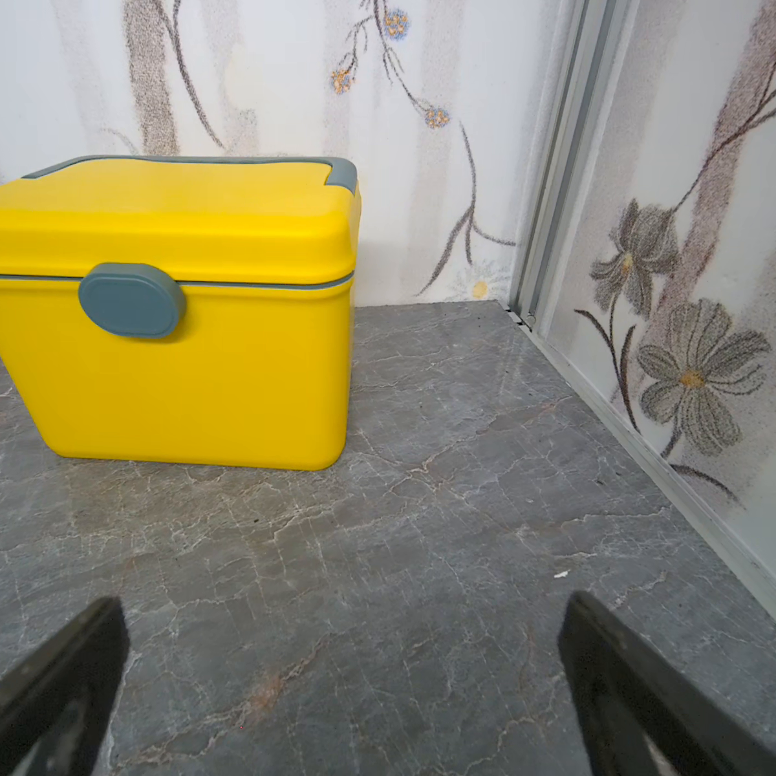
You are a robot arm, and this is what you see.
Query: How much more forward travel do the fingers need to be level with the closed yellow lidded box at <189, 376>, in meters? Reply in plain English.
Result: Ignoring sideways offset, the closed yellow lidded box at <189, 376> is ahead of the fingertips along the gripper's axis by 0.148 meters.
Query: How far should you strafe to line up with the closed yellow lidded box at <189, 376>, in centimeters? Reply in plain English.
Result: To line the gripper up with the closed yellow lidded box at <189, 376>, it needs to move 8.1 centimeters left.
